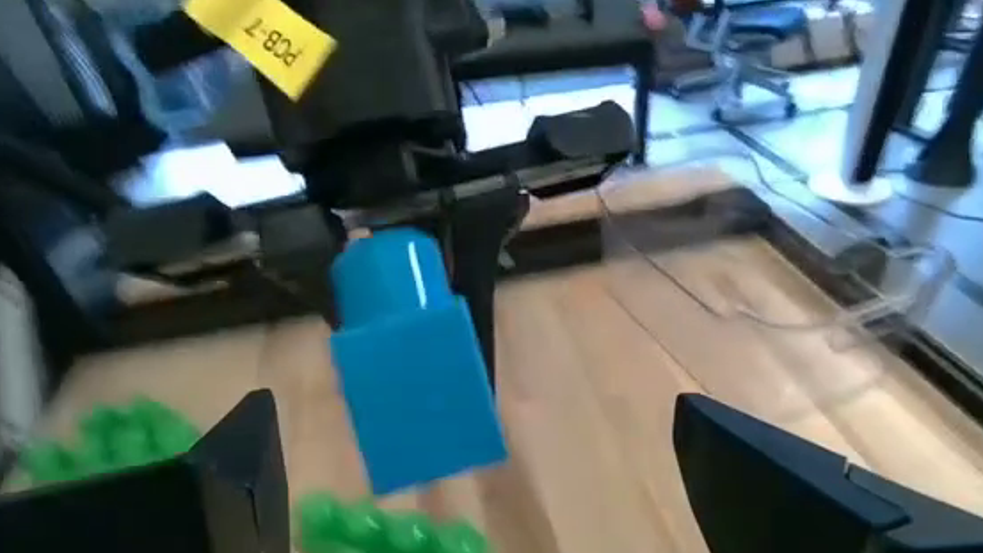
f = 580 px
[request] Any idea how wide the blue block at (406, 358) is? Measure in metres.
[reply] 0.031 m
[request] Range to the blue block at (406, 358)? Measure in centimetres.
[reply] 12.9 cm
